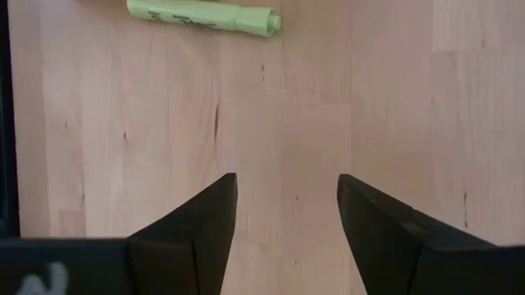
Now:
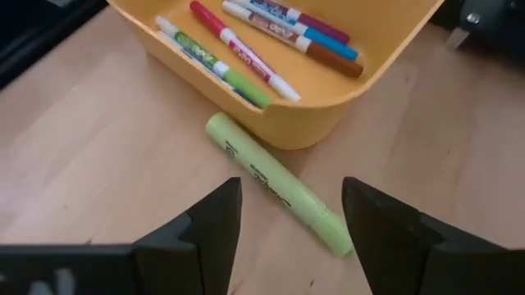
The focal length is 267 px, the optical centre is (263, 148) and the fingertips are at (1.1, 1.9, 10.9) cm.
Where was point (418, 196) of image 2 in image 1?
out of view
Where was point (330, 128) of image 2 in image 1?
out of view
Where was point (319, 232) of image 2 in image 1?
[244, 29]
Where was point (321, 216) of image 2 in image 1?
[237, 16]
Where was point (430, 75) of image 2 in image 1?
out of view
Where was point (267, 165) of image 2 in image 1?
[187, 6]
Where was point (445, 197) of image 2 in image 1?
out of view
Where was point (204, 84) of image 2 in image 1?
out of view
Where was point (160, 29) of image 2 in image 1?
out of view
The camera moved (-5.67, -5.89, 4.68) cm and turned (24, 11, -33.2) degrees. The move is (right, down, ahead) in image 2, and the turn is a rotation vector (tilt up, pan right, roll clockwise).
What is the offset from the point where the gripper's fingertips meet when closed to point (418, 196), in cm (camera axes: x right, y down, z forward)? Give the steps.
Same point in image 1: out of view, so can't triangulate
Estimated depth ≈ 17.9 cm
Right of the camera = (x - centre x) * depth / focal length = (418 - 263) * 17.9 / 267 = 10.4 cm
Down from the camera = (y - centre y) * depth / focal length = (196 - 148) * 17.9 / 267 = 3.2 cm
From the fingertips = (right, down, depth) - fingertips = (10.4, 3.2, 17.9) - (1.1, 1.9, 10.9) = (9.3, 1.3, 7.0) cm
If I closed now, would that point be between the fingertips? no
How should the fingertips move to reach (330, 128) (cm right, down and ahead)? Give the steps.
Same point in image 1: out of view, so can't triangulate
Estimated depth ≈ 17.1 cm
Right of the camera = (x - centre x) * depth / focal length = (330 - 263) * 17.1 / 267 = 4.3 cm
Down from the camera = (y - centre y) * depth / focal length = (128 - 148) * 17.1 / 267 = -1.3 cm
From the fingertips = (right, down, depth) - fingertips = (4.3, -1.3, 17.1) - (1.1, 1.9, 10.9) = (3.2, -3.2, 6.2) cm
If I closed now, would that point be between the fingertips? no
